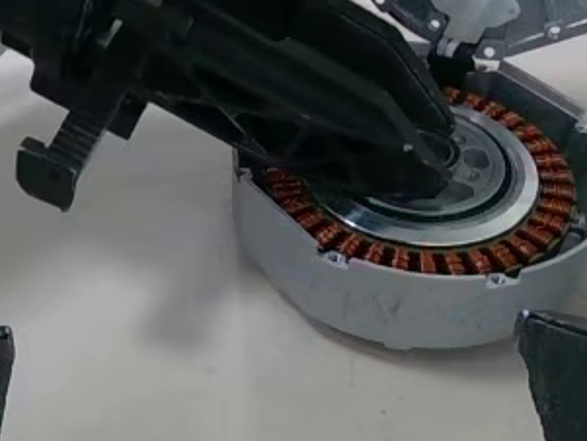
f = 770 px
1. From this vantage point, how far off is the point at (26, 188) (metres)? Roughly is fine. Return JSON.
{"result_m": 0.16}
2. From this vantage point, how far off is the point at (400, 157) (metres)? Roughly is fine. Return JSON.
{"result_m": 0.18}
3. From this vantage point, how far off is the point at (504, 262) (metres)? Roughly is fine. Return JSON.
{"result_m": 0.18}
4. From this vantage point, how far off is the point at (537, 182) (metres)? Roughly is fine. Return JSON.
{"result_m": 0.20}
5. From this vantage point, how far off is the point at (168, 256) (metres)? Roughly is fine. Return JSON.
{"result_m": 0.20}
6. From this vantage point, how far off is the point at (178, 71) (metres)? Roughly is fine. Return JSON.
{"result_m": 0.17}
